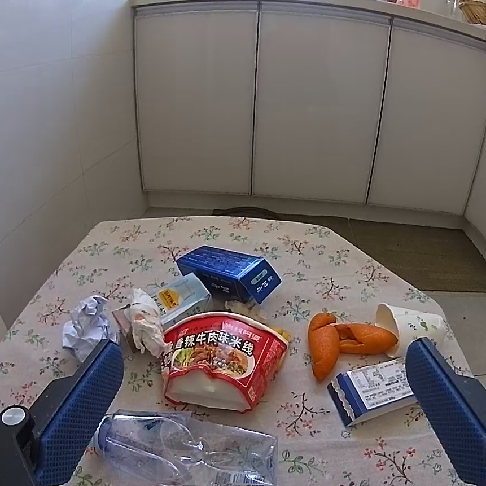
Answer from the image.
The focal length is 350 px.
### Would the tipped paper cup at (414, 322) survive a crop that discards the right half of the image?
No.

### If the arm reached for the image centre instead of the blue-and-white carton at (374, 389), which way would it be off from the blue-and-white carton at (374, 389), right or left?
Left.

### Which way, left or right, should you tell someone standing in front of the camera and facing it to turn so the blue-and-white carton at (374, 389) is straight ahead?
Left.

